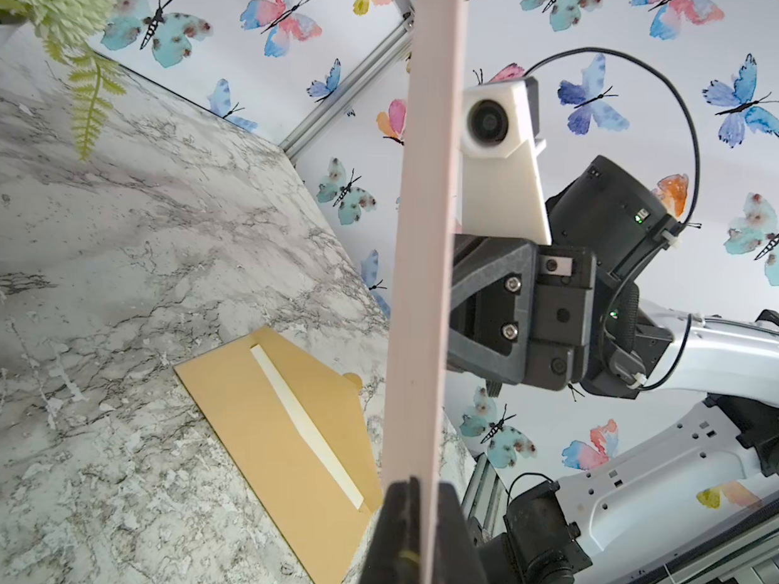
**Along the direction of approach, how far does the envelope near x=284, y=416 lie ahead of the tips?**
24.7 cm

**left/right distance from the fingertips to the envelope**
12.8 cm left

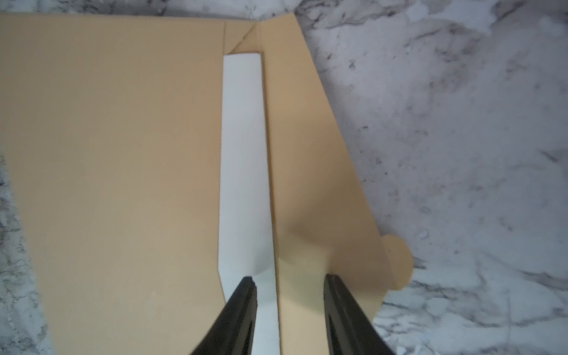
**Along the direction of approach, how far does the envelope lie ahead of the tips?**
4.5 cm

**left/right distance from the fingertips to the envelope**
8.9 cm left

